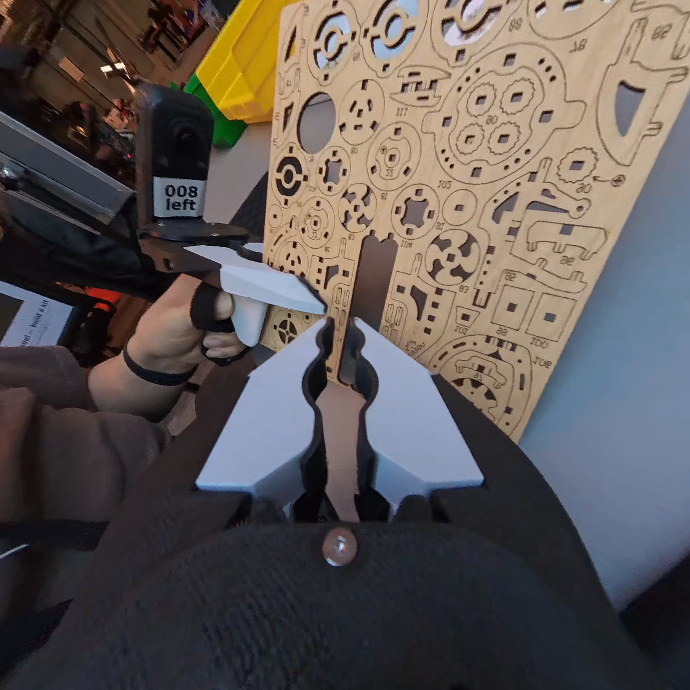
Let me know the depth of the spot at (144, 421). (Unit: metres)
I'd estimate 0.278 metres.

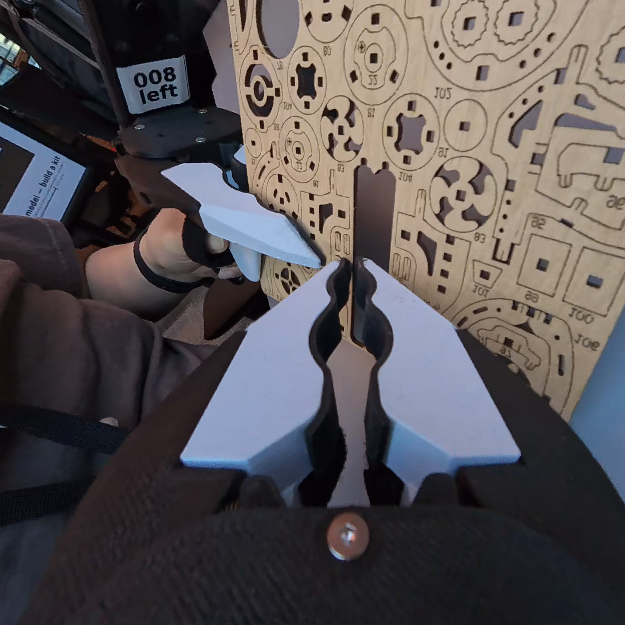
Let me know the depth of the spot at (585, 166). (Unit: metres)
I'd estimate 0.071 metres.

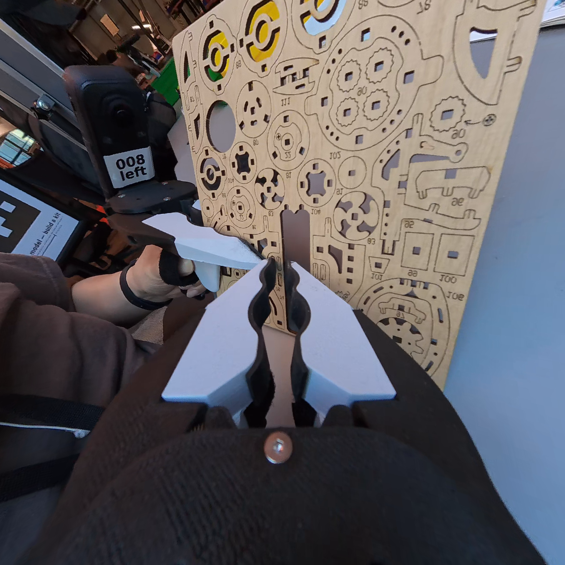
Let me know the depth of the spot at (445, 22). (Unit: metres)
I'd estimate 0.073 metres.

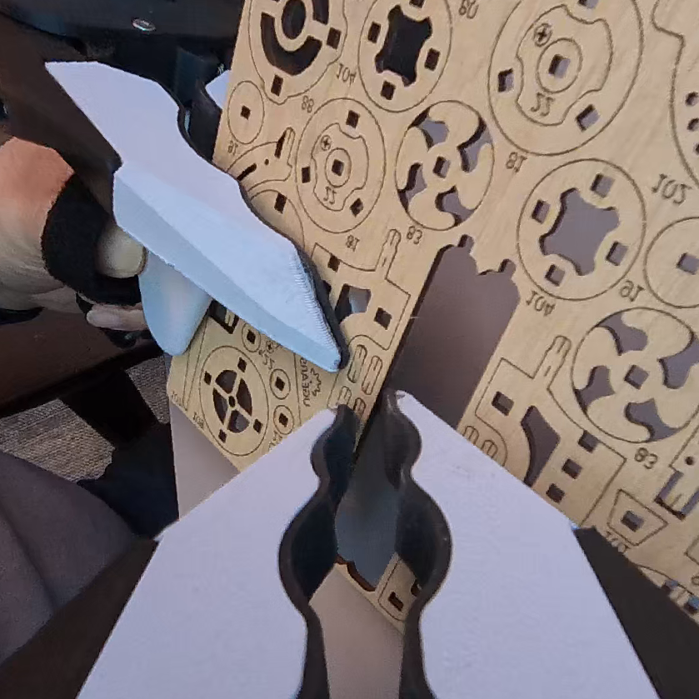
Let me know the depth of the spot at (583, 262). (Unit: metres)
I'd estimate 0.115 metres.

